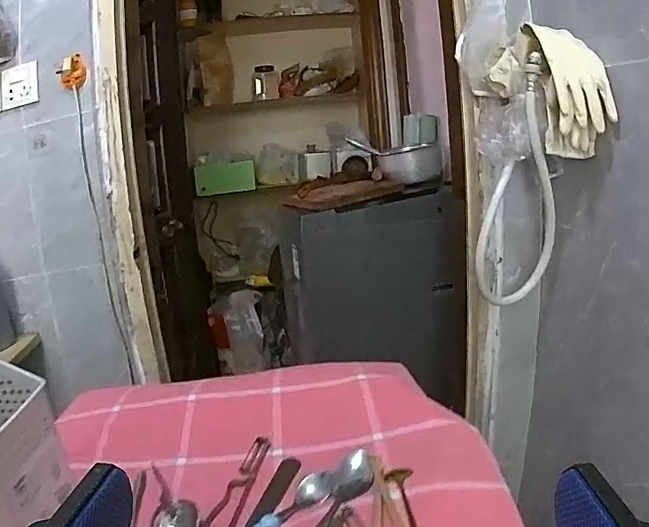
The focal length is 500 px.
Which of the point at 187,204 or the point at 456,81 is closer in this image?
the point at 456,81

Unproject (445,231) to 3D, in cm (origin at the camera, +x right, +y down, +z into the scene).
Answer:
(33.9, -9.3, 138.6)

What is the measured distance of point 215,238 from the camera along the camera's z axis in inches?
89.26

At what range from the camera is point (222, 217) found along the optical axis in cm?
225.2

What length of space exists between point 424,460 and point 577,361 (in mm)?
595

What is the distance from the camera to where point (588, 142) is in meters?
0.730

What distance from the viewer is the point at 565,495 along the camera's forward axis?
0.095 m

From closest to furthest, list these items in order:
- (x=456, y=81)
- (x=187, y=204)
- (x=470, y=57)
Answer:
(x=470, y=57) → (x=456, y=81) → (x=187, y=204)

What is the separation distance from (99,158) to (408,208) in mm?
813

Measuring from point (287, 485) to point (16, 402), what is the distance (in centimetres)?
26.6

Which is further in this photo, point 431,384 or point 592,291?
point 431,384

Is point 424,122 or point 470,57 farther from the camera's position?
point 424,122

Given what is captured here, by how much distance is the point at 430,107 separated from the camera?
5.632 ft

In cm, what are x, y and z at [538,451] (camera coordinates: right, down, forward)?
(50.1, 42.9, 103.6)

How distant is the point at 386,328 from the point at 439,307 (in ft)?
0.541

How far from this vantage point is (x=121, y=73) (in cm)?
87.5

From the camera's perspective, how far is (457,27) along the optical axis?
3.054ft

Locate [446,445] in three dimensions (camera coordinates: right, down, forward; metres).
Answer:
(0.116, 0.171, 0.446)

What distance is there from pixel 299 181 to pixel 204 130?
1.653ft

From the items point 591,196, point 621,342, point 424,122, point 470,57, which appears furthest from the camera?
point 424,122

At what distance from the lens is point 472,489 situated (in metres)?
0.376

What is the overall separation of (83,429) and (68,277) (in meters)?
0.464

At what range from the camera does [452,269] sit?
4.629ft
